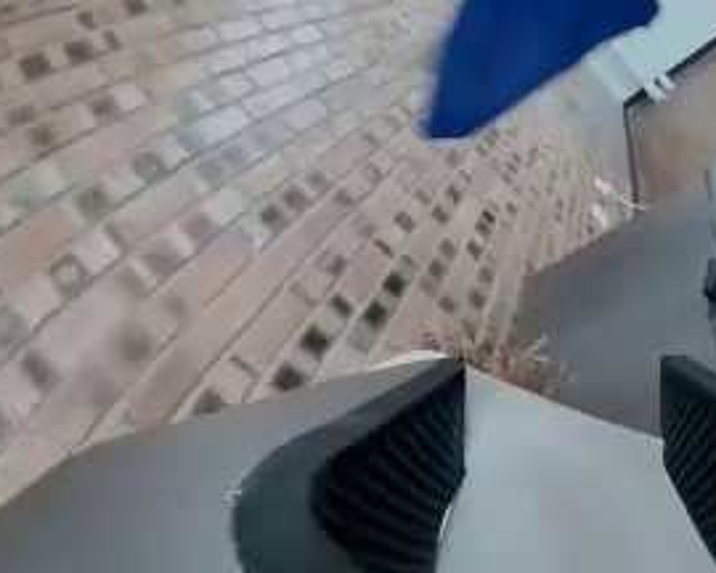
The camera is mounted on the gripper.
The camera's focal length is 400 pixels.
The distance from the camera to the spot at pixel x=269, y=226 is 72.6 centimetres.
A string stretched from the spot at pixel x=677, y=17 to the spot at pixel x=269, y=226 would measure 334.9 centimetres.
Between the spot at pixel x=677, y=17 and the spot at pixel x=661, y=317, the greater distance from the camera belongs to the spot at pixel x=677, y=17.
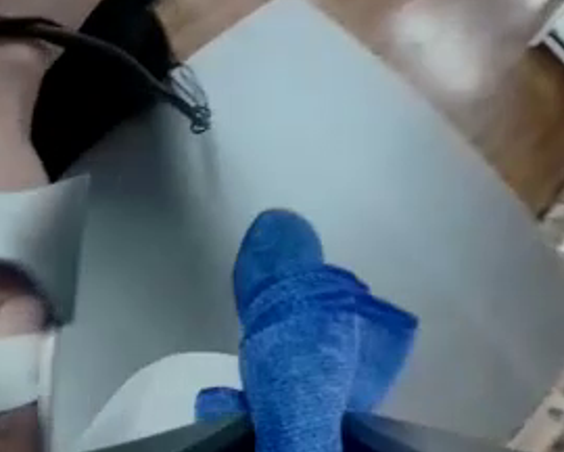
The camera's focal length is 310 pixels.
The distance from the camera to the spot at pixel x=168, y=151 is 47.0 centimetres.
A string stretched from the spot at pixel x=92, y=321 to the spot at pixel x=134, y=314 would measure 7.3 centimetres.
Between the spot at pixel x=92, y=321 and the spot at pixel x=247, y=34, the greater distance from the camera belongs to the spot at pixel x=247, y=34.
